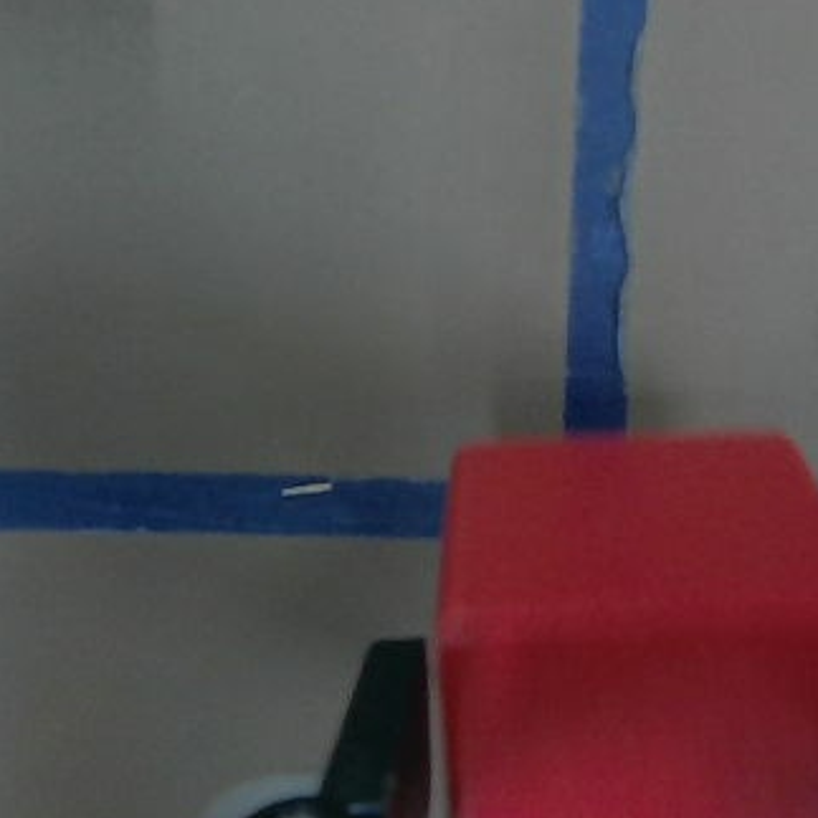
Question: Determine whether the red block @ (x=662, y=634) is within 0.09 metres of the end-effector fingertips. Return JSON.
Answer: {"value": true}

